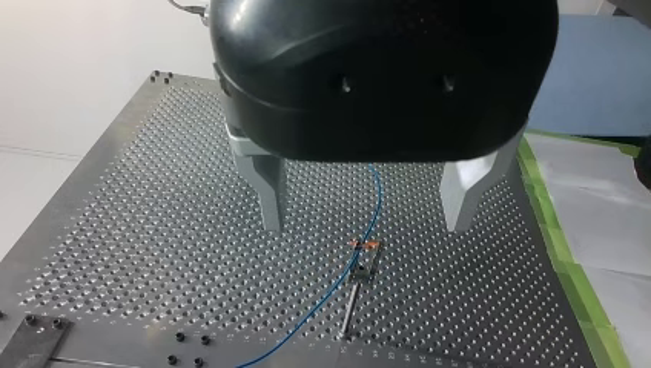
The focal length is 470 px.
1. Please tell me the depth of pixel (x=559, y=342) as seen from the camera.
I'd say 0.63m.
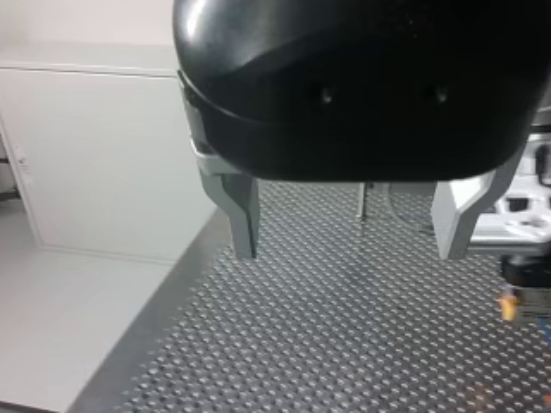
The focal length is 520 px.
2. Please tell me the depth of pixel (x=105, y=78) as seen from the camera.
I'd say 1.56m.
